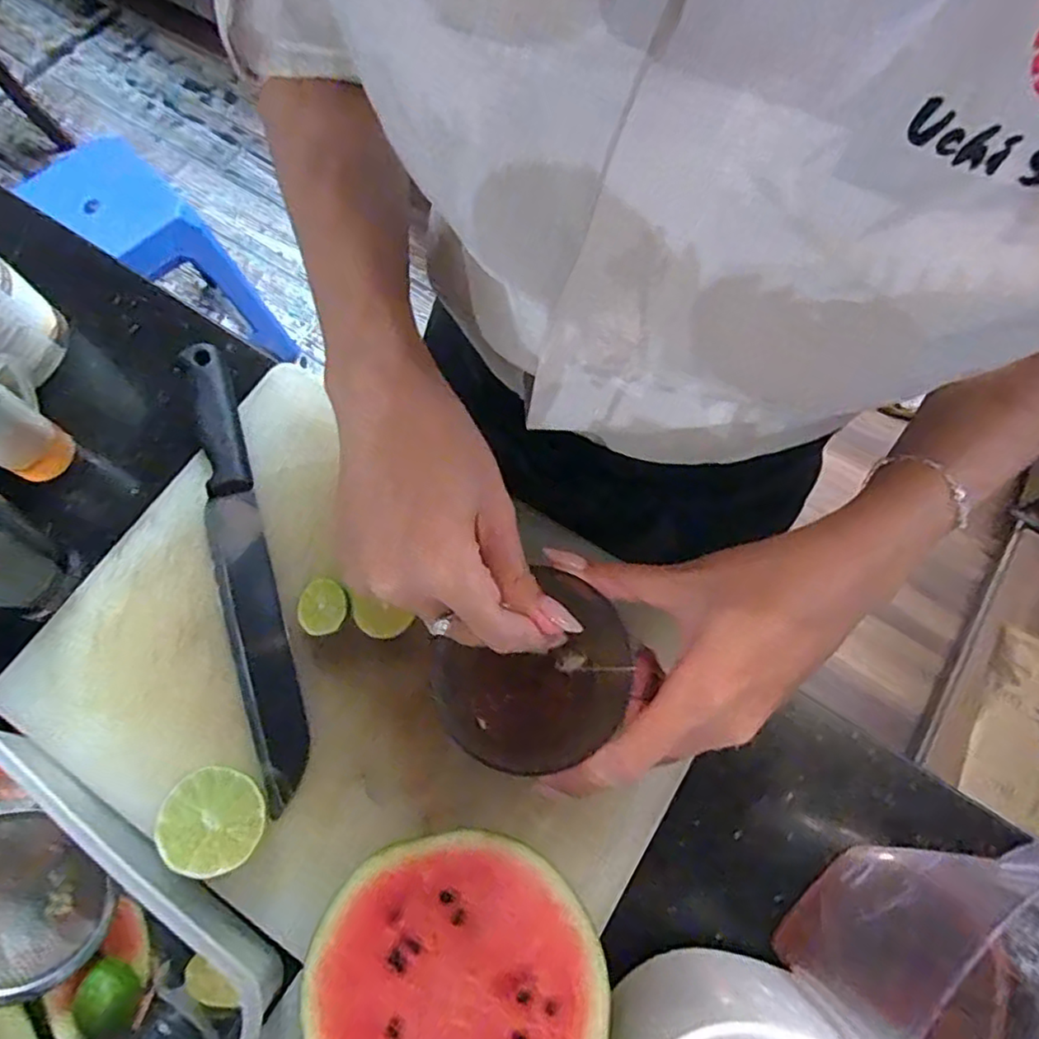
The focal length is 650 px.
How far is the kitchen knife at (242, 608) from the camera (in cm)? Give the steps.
Opposite edges: (193, 346), (294, 795)
Physical span across the view ≈ 31.0 cm
Apparent span = √((294 − 193)² + (795 − 346)²) = 460 px
Depth = focal length × physical span ÷ apparent span = 650 × 31.0 ÷ 460 = 43.8 cm
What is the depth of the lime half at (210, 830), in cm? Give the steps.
Opposite edges: (211, 765), (211, 879)
Physical span across the view ≈ 6.5 cm
Apparent span = 879 − 765 = 114 px
Depth = focal length × physical span ÷ apparent span = 650 × 6.5 ÷ 114 = 37.1 cm
